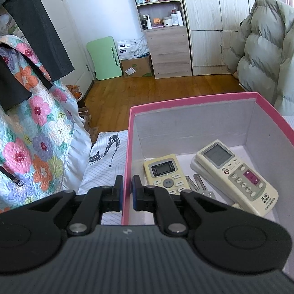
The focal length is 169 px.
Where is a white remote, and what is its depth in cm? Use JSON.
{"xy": [193, 163], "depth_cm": 25.0}
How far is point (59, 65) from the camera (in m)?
0.707
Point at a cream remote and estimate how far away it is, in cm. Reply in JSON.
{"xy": [235, 176], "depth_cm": 18.9}
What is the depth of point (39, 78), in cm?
82.7
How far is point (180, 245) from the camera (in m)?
0.050
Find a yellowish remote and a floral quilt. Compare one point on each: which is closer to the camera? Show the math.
Yellowish remote: pixel (166, 172), depth ~ 24.7 cm
Floral quilt: pixel (18, 144), depth ~ 61.4 cm
Compare the depths: 24.7 < 61.4
Answer: yellowish remote
